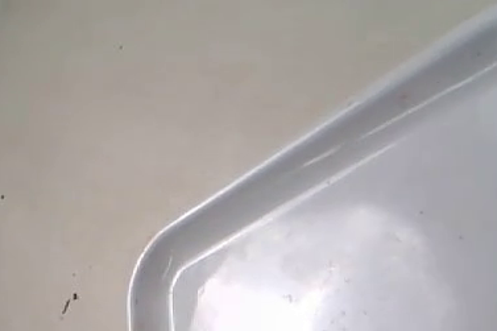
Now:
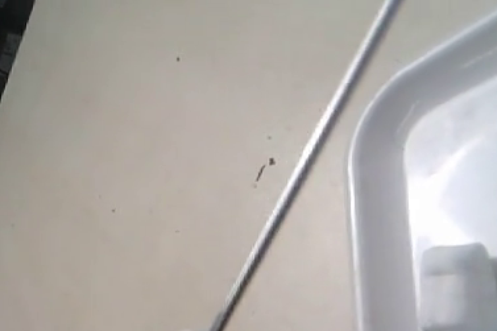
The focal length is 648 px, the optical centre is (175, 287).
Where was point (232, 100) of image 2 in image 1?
[45, 239]
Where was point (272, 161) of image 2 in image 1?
[75, 296]
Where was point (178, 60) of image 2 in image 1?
[3, 198]
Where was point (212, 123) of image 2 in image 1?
[29, 258]
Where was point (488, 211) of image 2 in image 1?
out of view
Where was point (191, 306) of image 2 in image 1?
out of view
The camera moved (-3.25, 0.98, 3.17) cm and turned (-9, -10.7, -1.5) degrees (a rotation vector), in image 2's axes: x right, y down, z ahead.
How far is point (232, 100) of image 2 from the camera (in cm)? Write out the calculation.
In image 1: (45, 239)
Lens distortion: small
With the camera's turn undone = (45, 239) rotated by (9, 10.7, 1.5) degrees = (169, 134)
Parallax in x = 169 − 232 = -63 px
Pixels from centre = 169 − 175 = -6 px
Depth = (focal length × move right − pixels from centre × move ahead) ÷ parallax = (648 × (-3.25) − (-6) × 3.17) ÷ (-63) = (-2106 − (-19.02)) ÷ (-63) = -2086.98 ÷ (-63) = 33.1 cm
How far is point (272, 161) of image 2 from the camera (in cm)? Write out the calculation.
In image 1: (75, 296)
Lens distortion: small
With the camera's turn undone = (75, 296) rotated by (9, 10.7, 1.5) degrees = (198, 193)
Parallax in x = 198 − 272 = -74 px
Pixels from centre = 198 − 175 = 23 px
Depth = (focal length × move right − pixels from centre × move ahead) ÷ parallax = (648 × (-3.25) − 23 × 3.17) ÷ (-74) = (-2106 − 72.91) ÷ (-74) = -2178.91 ÷ (-74) = 29.4 cm
